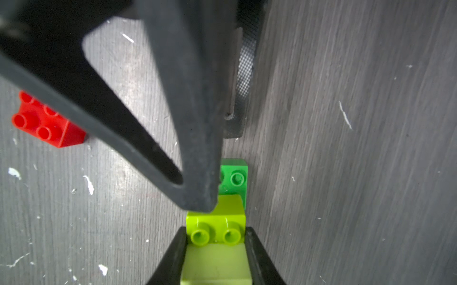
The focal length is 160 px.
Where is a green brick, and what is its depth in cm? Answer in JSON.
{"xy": [219, 227], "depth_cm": 8.4}
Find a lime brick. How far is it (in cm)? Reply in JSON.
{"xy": [216, 264], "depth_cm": 7.5}
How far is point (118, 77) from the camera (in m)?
0.120
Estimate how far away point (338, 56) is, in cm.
12.0
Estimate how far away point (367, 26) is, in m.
0.117
